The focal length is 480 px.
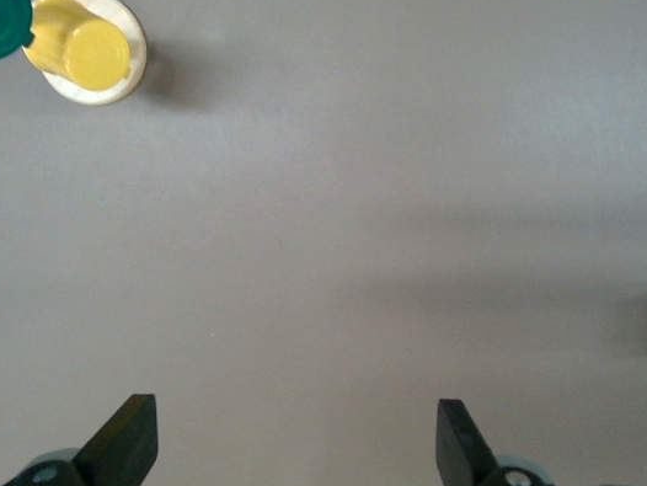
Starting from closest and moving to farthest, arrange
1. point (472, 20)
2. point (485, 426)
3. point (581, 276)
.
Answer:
1. point (472, 20)
2. point (581, 276)
3. point (485, 426)

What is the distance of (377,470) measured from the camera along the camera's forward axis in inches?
26.25

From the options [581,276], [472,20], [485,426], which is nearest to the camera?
[472,20]

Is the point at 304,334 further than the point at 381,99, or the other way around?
the point at 304,334

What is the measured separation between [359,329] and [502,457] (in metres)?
0.27

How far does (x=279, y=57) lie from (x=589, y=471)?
695 millimetres

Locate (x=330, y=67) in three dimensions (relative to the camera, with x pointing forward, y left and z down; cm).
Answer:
(57.7, -0.8, -21.3)

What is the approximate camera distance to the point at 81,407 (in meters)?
0.67

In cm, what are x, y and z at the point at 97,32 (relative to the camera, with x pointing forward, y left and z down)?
(43.3, 20.5, -19.1)

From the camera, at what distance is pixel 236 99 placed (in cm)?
58.7

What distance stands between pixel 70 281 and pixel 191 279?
0.16 m

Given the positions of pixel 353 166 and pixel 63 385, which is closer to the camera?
pixel 353 166

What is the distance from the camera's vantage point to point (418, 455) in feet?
2.17

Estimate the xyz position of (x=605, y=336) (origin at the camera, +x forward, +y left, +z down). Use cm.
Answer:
(62.2, -37.3, 12.4)

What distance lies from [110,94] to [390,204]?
0.37 metres

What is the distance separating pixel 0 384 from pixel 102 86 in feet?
1.54

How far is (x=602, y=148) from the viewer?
582 millimetres

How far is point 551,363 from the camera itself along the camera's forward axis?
63.1 cm

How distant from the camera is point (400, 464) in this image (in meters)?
0.66

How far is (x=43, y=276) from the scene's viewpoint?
0.63 metres

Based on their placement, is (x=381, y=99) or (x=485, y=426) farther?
(x=485, y=426)

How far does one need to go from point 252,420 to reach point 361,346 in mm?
185

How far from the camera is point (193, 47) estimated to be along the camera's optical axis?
1.896ft
